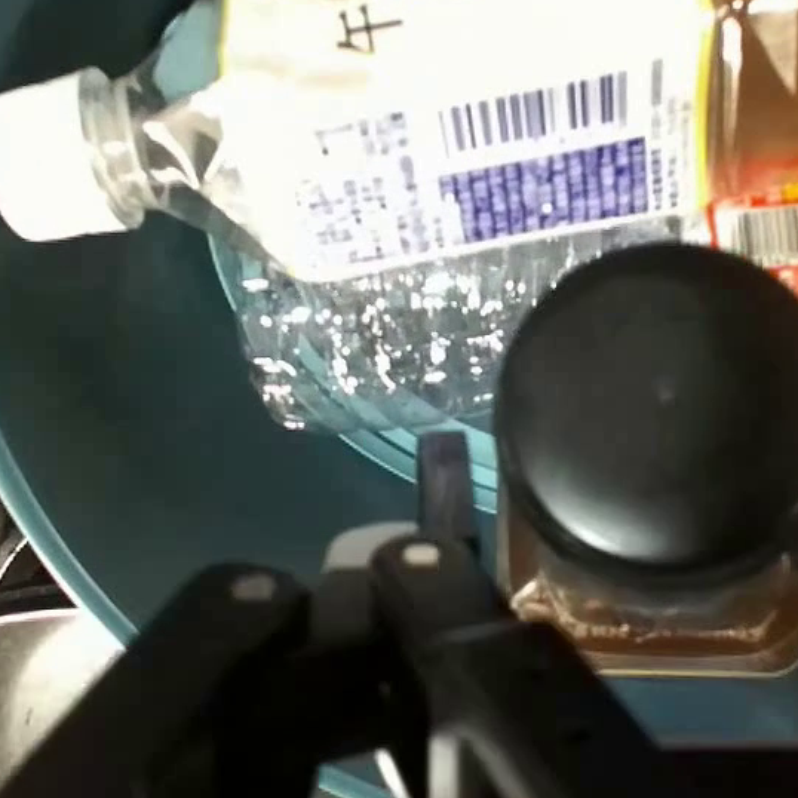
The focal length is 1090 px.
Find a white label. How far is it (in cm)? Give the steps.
Pixel: (467, 34)
Edges: (221, 116), (709, 26)
Size in the image = sqrt((709 - 221)^2 + (116 - 26)^2) = 496 px
Actual size ≈ 8.9 cm
Depth = focal length * actual size / size in the image = 1090 * 8.9 / 496 = 19.6 cm
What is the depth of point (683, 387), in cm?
12.5
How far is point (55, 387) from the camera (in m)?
0.258
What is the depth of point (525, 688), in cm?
9.4
